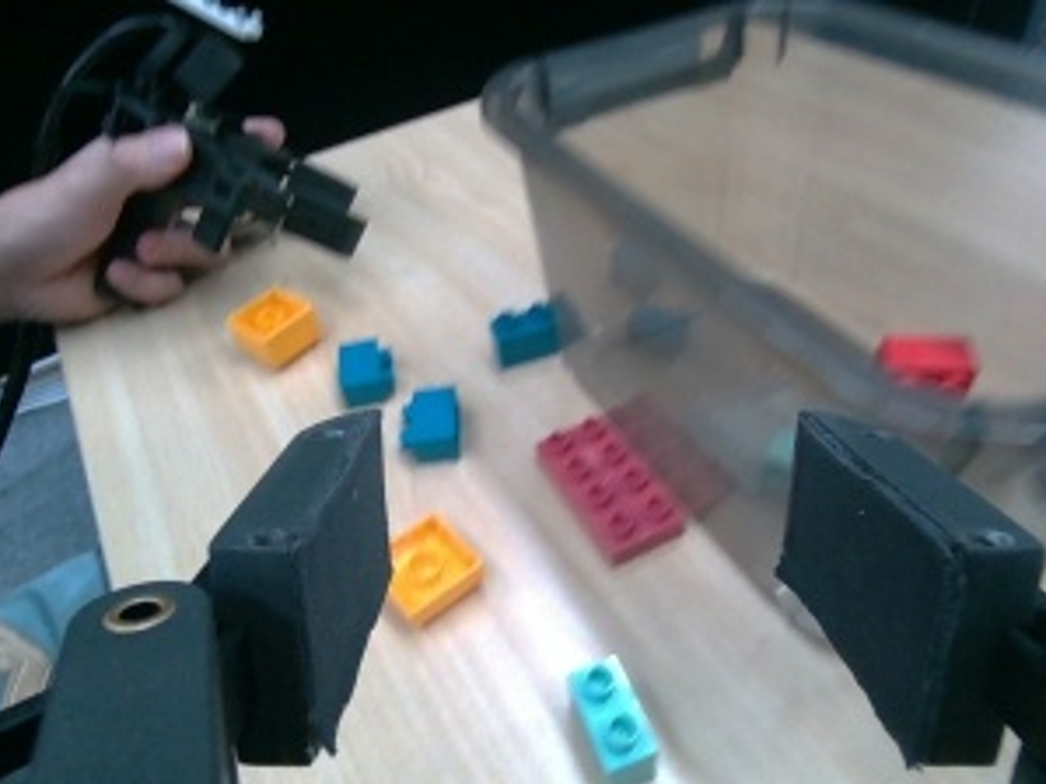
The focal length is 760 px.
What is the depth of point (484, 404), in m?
0.35
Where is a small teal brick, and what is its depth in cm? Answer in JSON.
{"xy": [606, 708], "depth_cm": 22.0}
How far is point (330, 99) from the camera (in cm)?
107.6
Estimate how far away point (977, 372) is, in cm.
31.0
